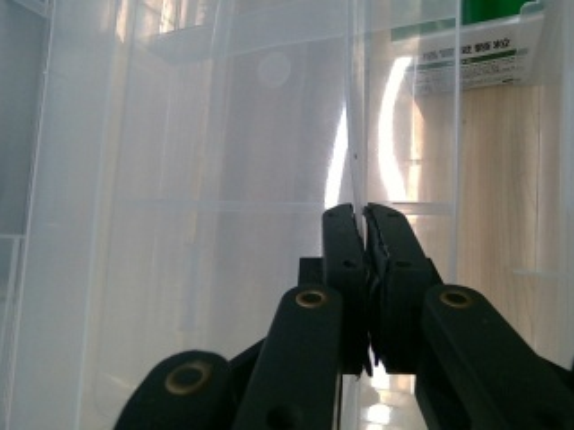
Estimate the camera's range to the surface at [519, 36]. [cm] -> 18.8
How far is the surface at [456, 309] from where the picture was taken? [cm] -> 6.8
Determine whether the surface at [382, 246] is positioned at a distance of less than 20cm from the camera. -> yep
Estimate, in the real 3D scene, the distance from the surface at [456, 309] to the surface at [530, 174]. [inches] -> 8.5
